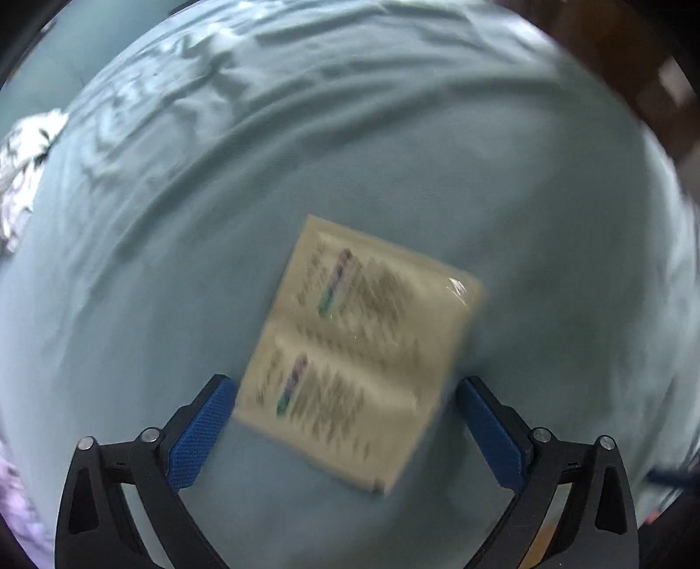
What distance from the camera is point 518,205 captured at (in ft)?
0.40

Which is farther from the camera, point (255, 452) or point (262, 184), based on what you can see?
point (262, 184)

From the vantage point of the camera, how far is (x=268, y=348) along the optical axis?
116mm

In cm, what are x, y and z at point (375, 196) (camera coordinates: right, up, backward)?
(1.4, 5.1, -12.7)

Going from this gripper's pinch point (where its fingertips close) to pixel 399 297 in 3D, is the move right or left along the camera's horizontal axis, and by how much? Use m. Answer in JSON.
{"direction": "right", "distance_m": 0.023}

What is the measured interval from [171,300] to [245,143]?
10.1cm

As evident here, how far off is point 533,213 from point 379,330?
0.11m

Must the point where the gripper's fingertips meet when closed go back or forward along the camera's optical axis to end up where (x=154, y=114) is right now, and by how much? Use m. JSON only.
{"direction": "forward", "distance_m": 0.025}

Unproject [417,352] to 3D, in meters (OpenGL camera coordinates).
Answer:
(0.031, -0.024, -0.113)

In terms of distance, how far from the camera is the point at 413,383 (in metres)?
0.11

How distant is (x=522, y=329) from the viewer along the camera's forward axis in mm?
112

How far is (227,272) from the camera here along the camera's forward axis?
0.12 m

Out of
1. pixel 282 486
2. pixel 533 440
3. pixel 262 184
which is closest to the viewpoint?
pixel 533 440

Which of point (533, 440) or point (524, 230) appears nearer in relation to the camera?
point (533, 440)

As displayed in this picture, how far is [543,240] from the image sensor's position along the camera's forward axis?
11.9 cm

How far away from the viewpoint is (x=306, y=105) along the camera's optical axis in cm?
14.0

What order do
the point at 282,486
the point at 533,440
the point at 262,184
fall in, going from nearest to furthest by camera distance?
1. the point at 533,440
2. the point at 282,486
3. the point at 262,184

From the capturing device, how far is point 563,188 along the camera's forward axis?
4.86 inches

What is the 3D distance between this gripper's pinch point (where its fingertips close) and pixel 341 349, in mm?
21

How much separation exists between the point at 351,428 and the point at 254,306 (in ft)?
0.23

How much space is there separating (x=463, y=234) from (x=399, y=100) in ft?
0.33

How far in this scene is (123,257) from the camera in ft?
0.42

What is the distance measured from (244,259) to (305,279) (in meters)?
0.03

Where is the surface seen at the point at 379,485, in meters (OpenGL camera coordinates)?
(0.015, -0.086, -0.103)

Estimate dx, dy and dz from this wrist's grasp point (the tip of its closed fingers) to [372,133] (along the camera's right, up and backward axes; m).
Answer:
(0.015, 0.129, -0.004)

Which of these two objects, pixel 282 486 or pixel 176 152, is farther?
pixel 176 152

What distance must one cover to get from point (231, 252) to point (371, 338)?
80mm
